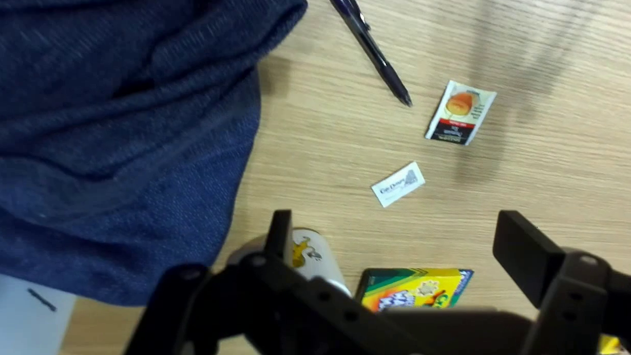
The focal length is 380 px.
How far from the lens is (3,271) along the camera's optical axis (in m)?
0.357

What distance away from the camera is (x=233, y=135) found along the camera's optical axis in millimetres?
357

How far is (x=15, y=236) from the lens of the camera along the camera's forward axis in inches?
13.36

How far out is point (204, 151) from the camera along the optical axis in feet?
1.188

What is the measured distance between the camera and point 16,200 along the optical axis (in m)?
0.303

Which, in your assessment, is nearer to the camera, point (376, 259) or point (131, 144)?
point (131, 144)

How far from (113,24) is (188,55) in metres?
0.048

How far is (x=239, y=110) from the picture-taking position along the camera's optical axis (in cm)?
33.5

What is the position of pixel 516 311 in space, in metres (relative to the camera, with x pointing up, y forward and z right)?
(-0.230, 0.641, 0.347)

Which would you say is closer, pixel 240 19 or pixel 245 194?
pixel 240 19

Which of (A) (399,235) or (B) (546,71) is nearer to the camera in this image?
(B) (546,71)

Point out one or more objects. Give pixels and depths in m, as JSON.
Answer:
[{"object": "bench", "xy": [324, 149], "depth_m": 0.401}]

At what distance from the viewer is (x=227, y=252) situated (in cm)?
45.7

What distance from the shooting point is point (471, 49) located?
1.198 feet

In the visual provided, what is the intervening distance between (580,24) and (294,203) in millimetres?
343

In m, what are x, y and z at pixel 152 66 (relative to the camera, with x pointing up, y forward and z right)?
(0.078, 0.267, -0.114)

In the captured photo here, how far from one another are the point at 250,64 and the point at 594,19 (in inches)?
13.36
